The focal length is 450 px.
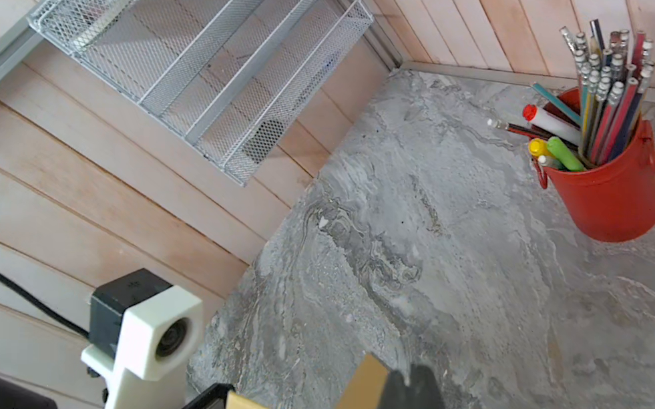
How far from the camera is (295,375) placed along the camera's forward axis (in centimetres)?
62.2

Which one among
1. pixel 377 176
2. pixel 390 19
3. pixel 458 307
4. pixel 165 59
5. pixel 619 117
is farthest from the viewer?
pixel 390 19

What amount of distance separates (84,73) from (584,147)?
0.635 meters

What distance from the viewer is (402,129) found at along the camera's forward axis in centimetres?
73.2

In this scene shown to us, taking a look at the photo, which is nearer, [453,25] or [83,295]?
[453,25]

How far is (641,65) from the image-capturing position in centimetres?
28.6

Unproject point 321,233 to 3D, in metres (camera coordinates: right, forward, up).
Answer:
(-0.004, 0.737, -0.038)

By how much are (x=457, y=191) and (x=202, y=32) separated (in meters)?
0.386

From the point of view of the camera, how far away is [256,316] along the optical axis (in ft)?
2.445

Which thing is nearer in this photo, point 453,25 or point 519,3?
point 519,3

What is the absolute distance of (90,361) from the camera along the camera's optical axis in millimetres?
266

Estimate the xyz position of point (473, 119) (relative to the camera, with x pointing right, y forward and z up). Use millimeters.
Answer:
(216, 627, 118)

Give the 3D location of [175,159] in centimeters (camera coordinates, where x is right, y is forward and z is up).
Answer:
(-22.5, 74.1, 7.1)

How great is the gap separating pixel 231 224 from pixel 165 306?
0.566m

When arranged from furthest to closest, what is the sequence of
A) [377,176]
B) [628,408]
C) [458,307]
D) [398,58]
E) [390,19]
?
[398,58] → [390,19] → [377,176] → [458,307] → [628,408]

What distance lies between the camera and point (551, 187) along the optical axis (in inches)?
19.00

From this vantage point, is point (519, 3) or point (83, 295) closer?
point (519, 3)

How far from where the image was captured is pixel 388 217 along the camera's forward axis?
2.127 ft

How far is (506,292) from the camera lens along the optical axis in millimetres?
464

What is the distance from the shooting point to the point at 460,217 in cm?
55.7

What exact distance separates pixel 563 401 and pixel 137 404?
325 mm

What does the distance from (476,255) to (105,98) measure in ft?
1.772

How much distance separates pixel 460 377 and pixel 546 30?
406 mm
